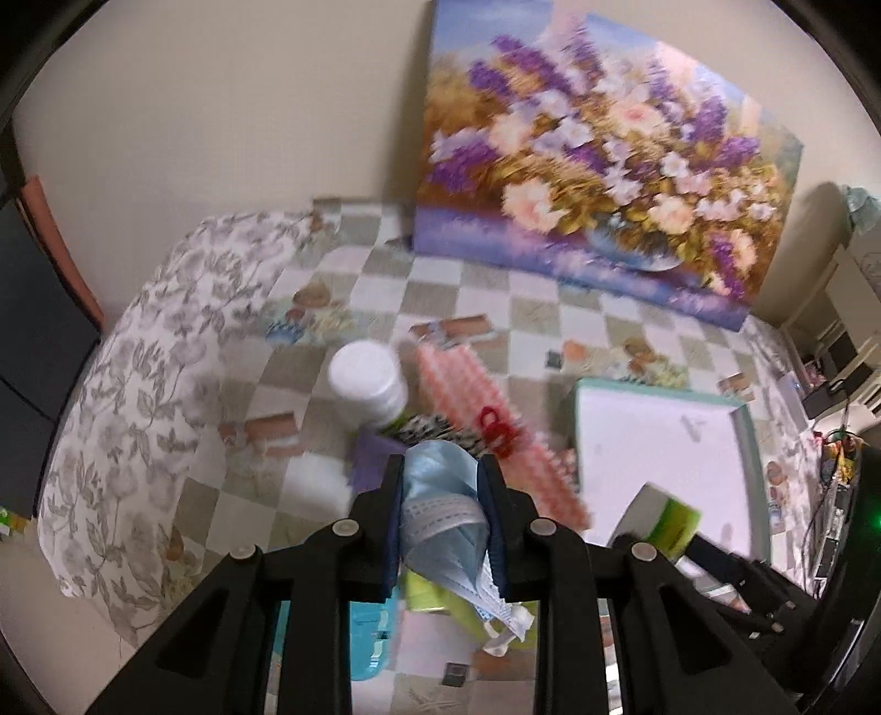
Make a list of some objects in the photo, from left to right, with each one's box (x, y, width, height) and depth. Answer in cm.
1. blue plastic container: [273, 587, 126, 94], 16.0 cm
2. white plastic bottle: [328, 340, 79, 90], 22.9 cm
3. purple cloth: [351, 428, 57, 67], 24.8 cm
4. red checkered cloth: [417, 342, 173, 189], 32.7 cm
5. red scissors: [478, 406, 40, 52], 27.7 cm
6. white tray: [574, 378, 196, 181], 31.7 cm

